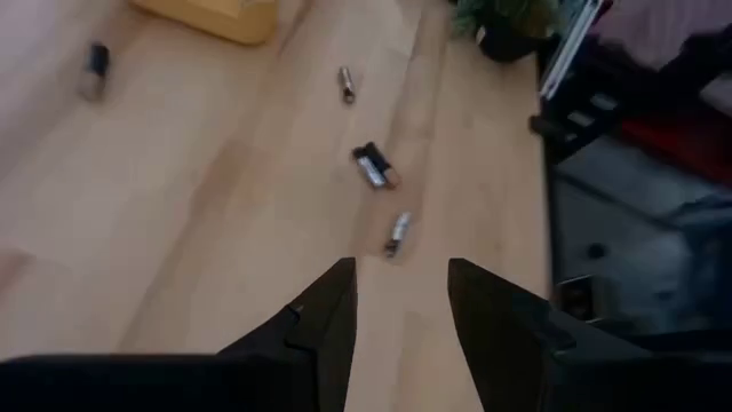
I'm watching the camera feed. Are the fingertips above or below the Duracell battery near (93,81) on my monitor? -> The fingertips appear below the Duracell battery near (93,81) in the photo.
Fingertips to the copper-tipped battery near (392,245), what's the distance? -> 20.9 cm from the fingertips.
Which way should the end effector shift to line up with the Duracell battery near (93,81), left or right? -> Looks like left.
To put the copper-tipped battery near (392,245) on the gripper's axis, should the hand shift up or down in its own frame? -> It's down in the gripper's frame.
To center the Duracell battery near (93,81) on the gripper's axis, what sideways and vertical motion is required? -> Go 22.9 cm left and 5.1 cm up.
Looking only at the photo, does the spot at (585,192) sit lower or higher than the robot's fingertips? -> The spot at (585,192) is higher in the photo.
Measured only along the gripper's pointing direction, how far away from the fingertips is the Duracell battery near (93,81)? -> 21.1 cm more.
